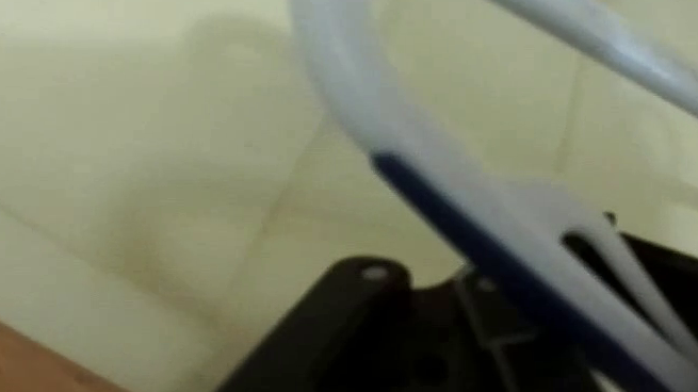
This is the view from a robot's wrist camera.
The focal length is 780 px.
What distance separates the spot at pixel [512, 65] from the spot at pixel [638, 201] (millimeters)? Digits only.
80
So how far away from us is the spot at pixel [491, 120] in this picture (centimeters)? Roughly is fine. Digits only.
30
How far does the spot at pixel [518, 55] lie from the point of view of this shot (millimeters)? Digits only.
336
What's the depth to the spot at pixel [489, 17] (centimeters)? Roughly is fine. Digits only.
34
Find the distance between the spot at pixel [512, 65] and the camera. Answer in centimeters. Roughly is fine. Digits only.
33
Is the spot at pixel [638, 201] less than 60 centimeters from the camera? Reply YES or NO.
YES
